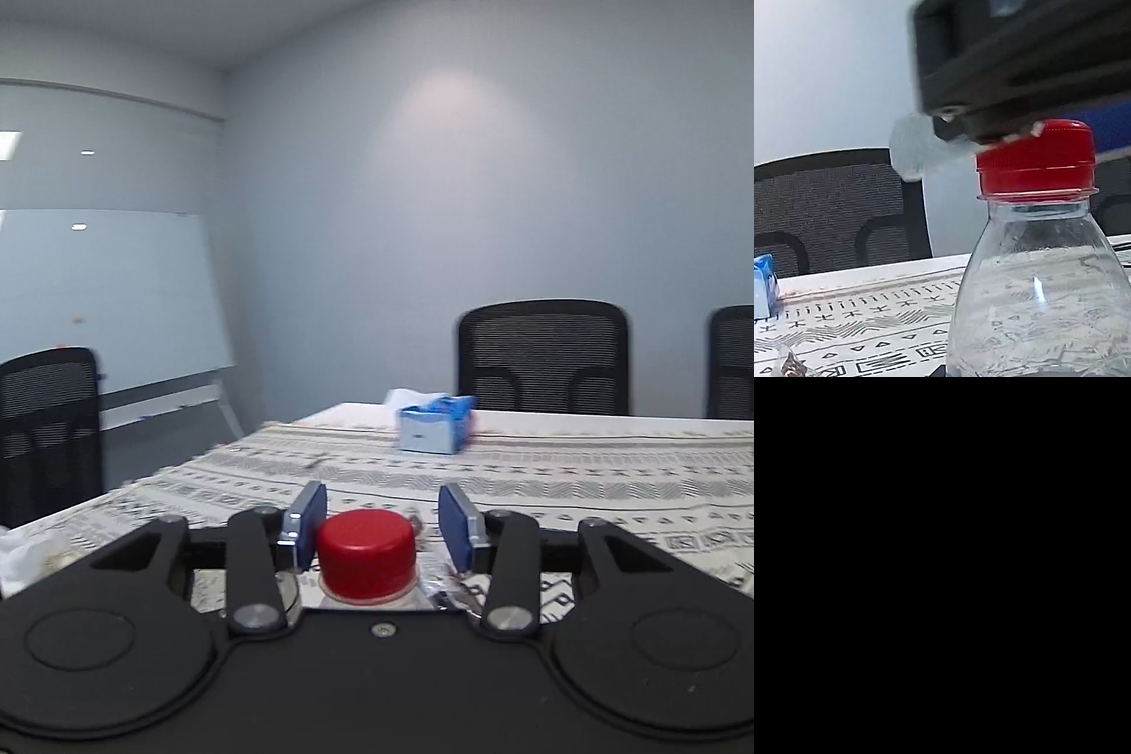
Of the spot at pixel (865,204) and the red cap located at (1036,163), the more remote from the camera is the spot at pixel (865,204).
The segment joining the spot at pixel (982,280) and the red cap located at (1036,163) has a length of 3.3 cm.
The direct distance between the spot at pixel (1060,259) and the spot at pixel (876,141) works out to 151.4 cm.
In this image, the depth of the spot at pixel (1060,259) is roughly 11.6 cm.
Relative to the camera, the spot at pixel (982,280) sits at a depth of 12.1 cm.
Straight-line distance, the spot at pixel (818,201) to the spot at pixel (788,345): 60.4 cm.
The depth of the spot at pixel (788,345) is 47.6 cm.
